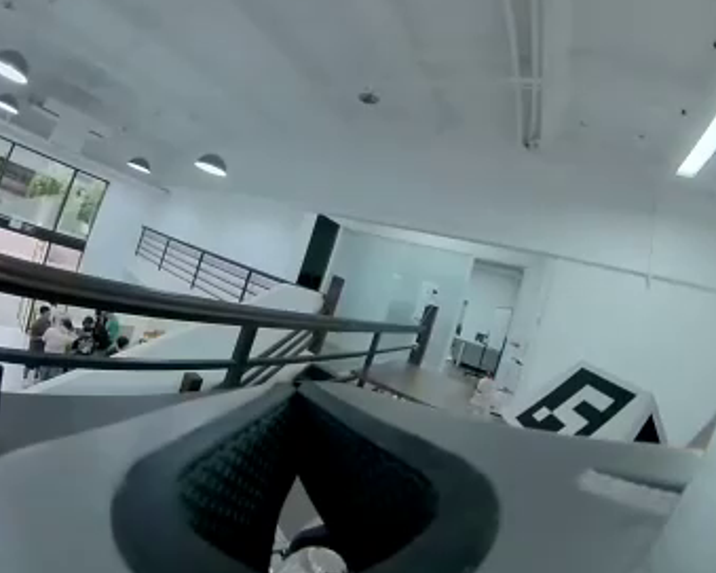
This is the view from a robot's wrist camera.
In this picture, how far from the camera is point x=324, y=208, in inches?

Approx. 179.3 in

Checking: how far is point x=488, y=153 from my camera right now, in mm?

Approx. 3737 mm

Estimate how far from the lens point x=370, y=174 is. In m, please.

Approx. 4.301 m

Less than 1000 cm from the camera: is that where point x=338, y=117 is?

Yes

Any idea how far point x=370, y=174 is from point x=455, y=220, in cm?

Approx. 132.9 cm

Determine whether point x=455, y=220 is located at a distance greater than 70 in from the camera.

Yes

